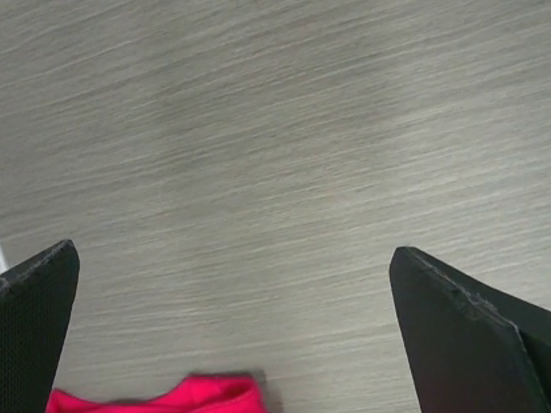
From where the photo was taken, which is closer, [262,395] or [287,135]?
[287,135]

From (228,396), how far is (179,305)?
0.08 meters

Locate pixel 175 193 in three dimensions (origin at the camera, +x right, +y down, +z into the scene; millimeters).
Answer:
(-78, -10, 407)

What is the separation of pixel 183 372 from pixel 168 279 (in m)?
0.08

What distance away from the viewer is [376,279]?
0.39 m

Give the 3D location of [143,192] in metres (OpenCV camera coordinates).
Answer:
(-0.105, -0.011, 0.412)

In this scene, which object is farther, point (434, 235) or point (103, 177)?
point (103, 177)

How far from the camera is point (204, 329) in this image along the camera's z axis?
1.400 feet

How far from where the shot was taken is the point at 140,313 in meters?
0.43

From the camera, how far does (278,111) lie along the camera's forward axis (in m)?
0.38

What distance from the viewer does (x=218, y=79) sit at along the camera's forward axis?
382 mm

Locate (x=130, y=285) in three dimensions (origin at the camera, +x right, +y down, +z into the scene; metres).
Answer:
(-0.121, 0.066, 0.432)

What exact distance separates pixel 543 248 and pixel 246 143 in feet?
0.72

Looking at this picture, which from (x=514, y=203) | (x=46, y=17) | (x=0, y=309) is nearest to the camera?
(x=0, y=309)

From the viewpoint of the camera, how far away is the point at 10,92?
0.42 metres

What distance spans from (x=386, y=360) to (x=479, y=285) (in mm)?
309

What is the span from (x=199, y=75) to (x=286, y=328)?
0.20 metres

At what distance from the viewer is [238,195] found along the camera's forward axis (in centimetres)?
39.7

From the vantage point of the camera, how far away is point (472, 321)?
0.10m

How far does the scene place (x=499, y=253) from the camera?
369 mm

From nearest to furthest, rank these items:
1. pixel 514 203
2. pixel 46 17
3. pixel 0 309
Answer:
pixel 0 309
pixel 514 203
pixel 46 17

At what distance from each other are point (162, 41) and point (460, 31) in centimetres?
21.0

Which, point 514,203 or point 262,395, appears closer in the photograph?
point 514,203
